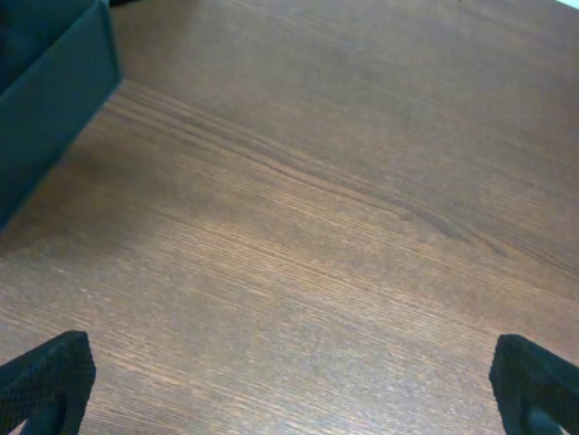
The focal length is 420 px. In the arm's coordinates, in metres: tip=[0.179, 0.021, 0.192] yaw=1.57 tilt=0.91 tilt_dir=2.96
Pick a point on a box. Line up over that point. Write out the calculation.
Box: pixel (49, 76)
Spot straight below the gripper: (222, 391)
Offset right in the picture ≈ -0.132 m
Offset up in the picture ≈ 0.180 m
Picture right, in the arm's axes = (cos(yaw), sin(yaw)) = (cos(1.57), sin(1.57)) = (0.001, 1.000)
Picture up, in the arm's axes = (-sin(yaw), cos(yaw)) = (-1.000, 0.001)
Move = offset right × picture right + offset up × picture up = -0.132 × (0.001, 1.000) + 0.180 × (-1.000, 0.001) = (-0.180, -0.132) m
Goal = tip + move = (0.179, 0.021) + (-0.180, -0.132) = (-0.001, -0.111) m
Distance to move = √((-0.180)² + (-0.132)²) = 0.223 m
Lined up to begin with (within 0.02 m)? 0.223 ≥ 0.02, so no
